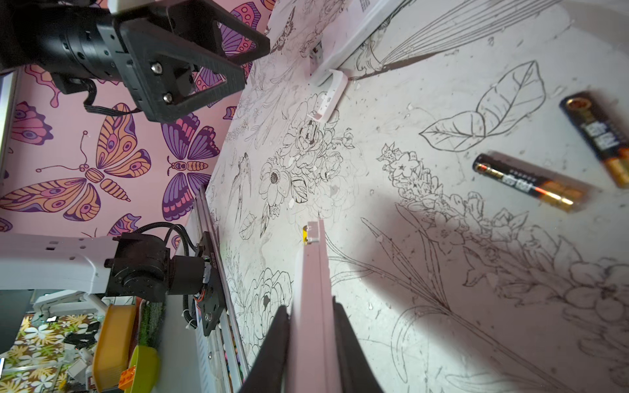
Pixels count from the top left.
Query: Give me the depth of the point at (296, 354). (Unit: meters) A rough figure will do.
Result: 0.07 m
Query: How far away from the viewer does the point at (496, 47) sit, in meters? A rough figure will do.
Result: 0.14 m
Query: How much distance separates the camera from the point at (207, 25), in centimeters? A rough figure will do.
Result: 23 cm
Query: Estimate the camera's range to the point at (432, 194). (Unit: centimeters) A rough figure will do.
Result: 15 cm
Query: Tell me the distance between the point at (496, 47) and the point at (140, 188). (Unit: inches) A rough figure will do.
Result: 29 in
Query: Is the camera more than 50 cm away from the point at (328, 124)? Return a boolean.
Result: false
